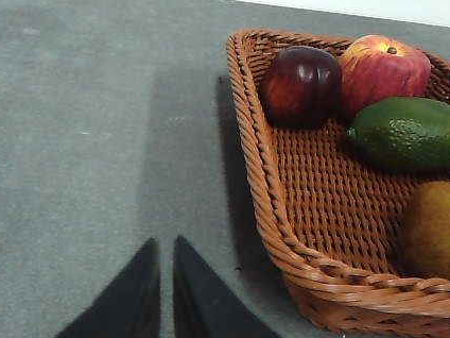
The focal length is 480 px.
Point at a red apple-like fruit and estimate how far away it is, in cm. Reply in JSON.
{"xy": [382, 68], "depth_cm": 36.6}
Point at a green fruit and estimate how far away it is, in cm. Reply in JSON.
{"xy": [400, 134], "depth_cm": 32.9}
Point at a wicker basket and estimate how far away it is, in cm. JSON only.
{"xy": [327, 209], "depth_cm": 31.3}
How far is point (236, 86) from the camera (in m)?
0.345
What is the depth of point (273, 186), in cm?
24.1
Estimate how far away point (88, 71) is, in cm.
46.2
